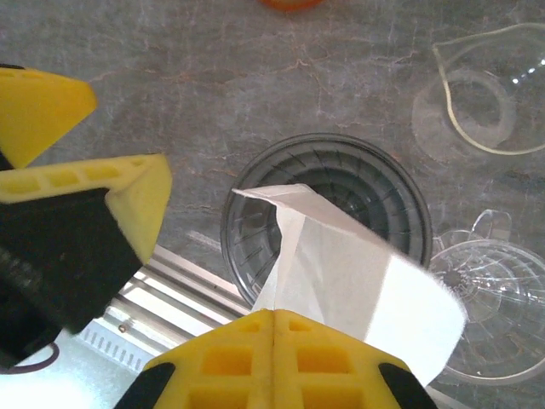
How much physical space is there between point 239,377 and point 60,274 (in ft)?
0.245

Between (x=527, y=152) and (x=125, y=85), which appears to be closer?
(x=527, y=152)

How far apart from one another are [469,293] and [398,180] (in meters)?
0.217

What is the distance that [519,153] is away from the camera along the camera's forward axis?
0.960 feet

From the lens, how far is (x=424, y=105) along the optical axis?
307 mm

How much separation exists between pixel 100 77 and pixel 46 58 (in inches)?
3.12

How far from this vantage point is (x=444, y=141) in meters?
0.306

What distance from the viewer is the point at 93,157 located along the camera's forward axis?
393mm

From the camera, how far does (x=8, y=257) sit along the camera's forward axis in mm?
89

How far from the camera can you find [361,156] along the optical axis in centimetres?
16.5

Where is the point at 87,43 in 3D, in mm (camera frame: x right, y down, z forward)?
(-218, -183, 381)

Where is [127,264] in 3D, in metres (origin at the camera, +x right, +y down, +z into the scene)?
(-0.054, 0.023, 0.120)

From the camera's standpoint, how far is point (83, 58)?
38.4 cm

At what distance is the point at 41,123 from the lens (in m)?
0.184

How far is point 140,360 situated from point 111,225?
367mm

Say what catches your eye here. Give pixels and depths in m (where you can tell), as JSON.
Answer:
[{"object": "clear glass jug", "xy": [477, 103]}, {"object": "smoky grey dripper", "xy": [358, 184]}, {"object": "grey stone worktop", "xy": [171, 85], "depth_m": 0.362}]

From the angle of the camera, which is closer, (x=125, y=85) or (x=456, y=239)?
(x=456, y=239)

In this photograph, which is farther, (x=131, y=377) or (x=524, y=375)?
(x=131, y=377)
